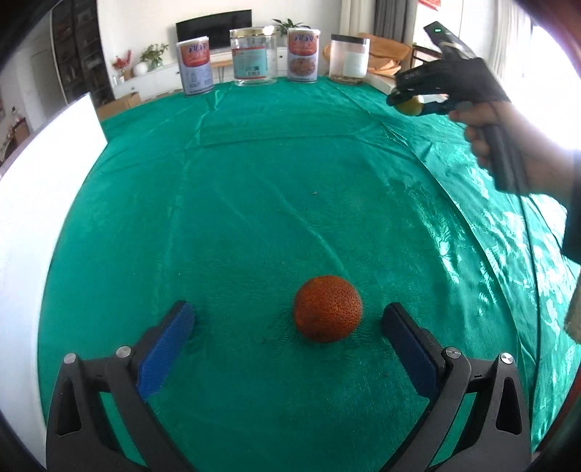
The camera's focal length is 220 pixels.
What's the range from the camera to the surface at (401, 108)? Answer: 252 mm
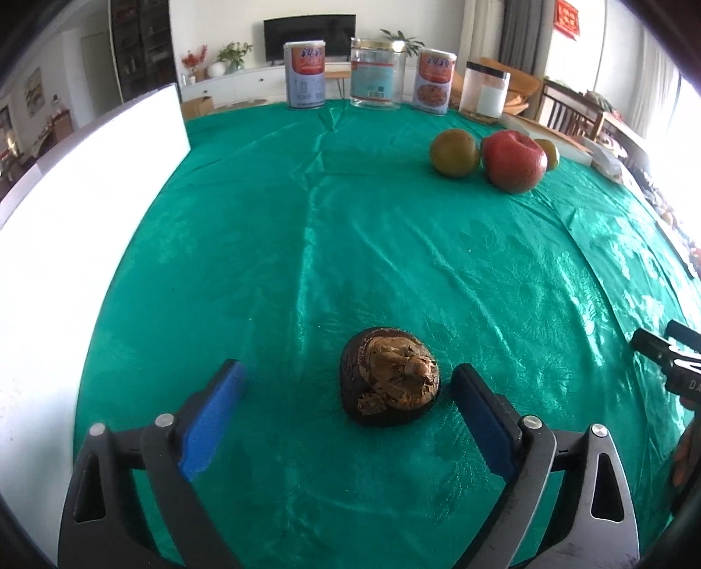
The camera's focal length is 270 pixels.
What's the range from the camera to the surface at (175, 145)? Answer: 237 mm
